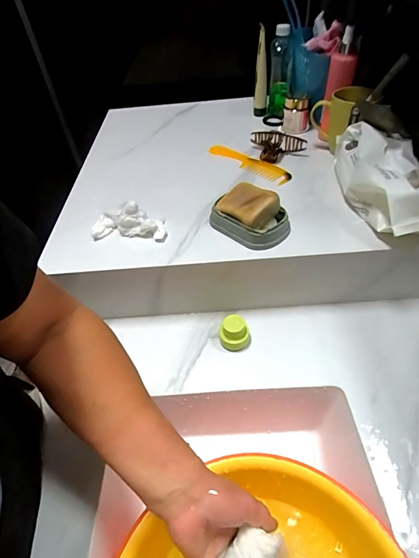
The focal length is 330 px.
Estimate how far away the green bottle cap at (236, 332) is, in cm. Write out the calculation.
Edge pixels: (234, 313), (234, 352)
Physical span ≈ 5.9 cm
Span in the image = 352 − 313 = 39 px
Depth = focal length × physical span / span in the image = 330 × 5.9 / 39 = 49.9 cm
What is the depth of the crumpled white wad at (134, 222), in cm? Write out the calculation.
Edge pixels: (91, 231), (168, 233)
Physical span ≈ 12.1 cm
Span in the image = √((168 − 91)² + (233 − 231)²) = 77 px
Depth = focal length × physical span / span in the image = 330 × 12.1 / 77 = 51.9 cm
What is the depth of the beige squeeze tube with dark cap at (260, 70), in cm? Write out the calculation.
Edge pixels: (264, 26), (258, 117)
Physical span ≈ 20.0 cm
Span in the image = √((264 − 258)² + (117 − 26)²) = 91 px
Depth = focal length × physical span / span in the image = 330 × 20.0 / 91 = 72.5 cm
